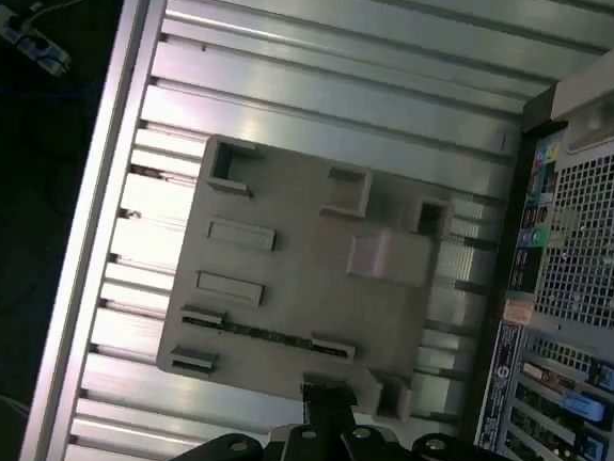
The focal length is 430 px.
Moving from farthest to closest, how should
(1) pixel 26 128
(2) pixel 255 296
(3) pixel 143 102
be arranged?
1. (1) pixel 26 128
2. (3) pixel 143 102
3. (2) pixel 255 296

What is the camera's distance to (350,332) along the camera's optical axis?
36.0cm

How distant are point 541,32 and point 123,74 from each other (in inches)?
14.77

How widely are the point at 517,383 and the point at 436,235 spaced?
13.7 centimetres

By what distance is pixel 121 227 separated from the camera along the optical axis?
361 millimetres

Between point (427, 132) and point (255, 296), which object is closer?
point (255, 296)

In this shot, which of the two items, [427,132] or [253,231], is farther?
[427,132]

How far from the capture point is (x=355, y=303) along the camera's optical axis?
0.362 metres

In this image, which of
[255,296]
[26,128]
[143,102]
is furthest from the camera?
[26,128]

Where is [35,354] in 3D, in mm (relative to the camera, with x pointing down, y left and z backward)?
(339, 740, -1123)

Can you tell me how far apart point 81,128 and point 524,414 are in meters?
1.217

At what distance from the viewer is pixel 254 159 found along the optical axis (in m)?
0.363

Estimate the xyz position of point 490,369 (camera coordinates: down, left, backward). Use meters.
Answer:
(0.118, -0.155, -0.355)

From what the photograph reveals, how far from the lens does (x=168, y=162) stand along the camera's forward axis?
367 mm

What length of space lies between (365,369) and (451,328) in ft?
0.278

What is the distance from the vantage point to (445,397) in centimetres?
36.9

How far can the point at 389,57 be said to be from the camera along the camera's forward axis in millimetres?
380

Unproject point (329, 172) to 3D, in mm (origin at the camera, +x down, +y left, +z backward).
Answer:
(-47, -18, -348)

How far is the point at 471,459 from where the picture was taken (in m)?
0.107

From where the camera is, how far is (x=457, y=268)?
37.5 cm

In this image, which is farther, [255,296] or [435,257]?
[435,257]

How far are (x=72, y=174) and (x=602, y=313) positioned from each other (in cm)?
122.8

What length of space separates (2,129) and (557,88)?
4.326 ft
